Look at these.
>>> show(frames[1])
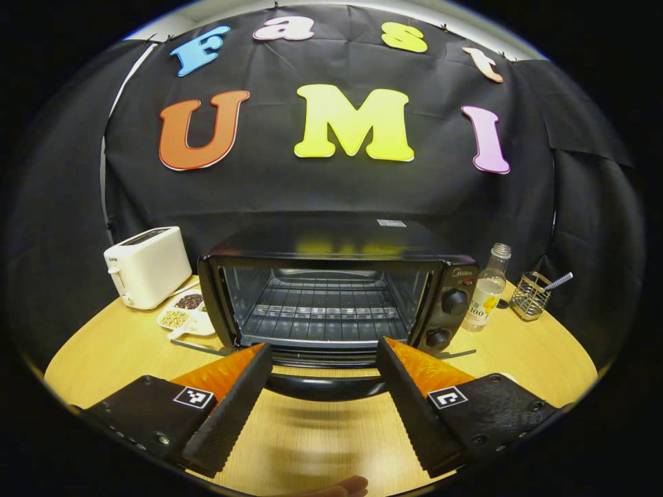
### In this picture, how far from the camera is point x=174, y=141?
46.2 centimetres.

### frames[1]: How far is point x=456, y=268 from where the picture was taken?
21.1 centimetres.

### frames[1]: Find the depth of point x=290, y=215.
57.1 centimetres.

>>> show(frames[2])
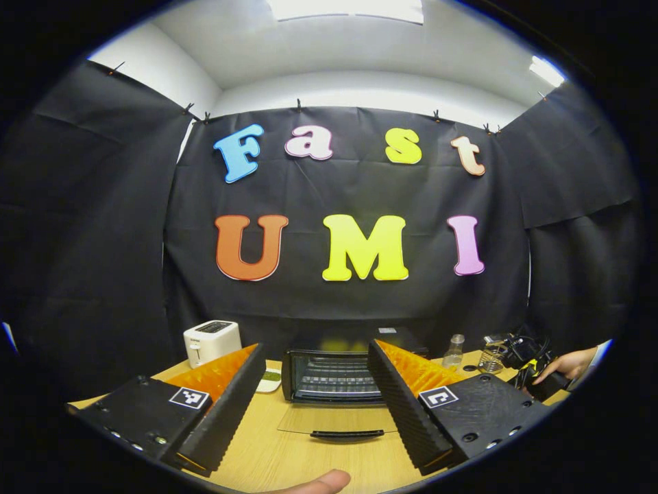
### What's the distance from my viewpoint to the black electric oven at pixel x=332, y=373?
51.1 centimetres.

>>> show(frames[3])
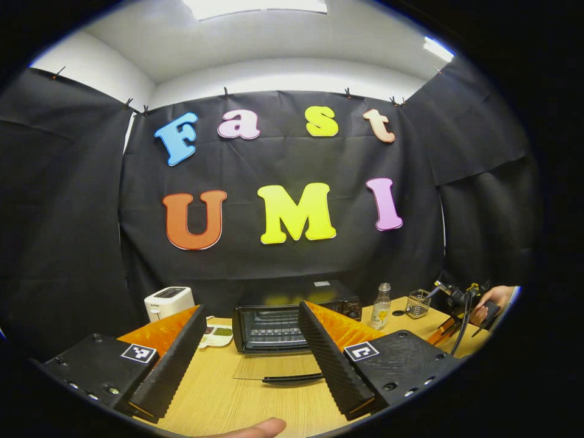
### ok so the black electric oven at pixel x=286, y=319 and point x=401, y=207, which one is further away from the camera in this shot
Point x=401, y=207.

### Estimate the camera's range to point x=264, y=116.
91.9 centimetres.

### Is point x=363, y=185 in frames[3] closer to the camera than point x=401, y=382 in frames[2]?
No.

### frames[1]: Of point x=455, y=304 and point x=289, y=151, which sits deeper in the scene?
Point x=289, y=151.

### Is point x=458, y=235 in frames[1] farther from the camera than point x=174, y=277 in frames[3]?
No.

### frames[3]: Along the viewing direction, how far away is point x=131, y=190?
68.2 centimetres.

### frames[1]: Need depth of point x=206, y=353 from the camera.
27.8 centimetres.

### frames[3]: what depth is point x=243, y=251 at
78.8 centimetres.

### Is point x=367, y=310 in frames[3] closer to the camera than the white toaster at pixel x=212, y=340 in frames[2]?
No.

